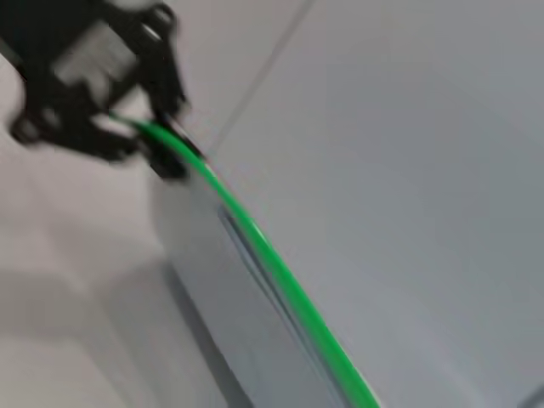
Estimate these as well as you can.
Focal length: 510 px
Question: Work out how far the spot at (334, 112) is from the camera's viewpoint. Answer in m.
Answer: About 0.488 m from the camera.

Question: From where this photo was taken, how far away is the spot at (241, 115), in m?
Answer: 0.591 m from the camera.

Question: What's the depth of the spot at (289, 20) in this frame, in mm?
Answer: It's roughly 566 mm from the lens.

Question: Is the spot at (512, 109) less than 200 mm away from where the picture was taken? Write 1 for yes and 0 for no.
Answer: 0

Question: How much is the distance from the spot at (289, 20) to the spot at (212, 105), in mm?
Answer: Roughly 143 mm.

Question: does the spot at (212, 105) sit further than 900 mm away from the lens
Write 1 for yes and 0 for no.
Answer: 0

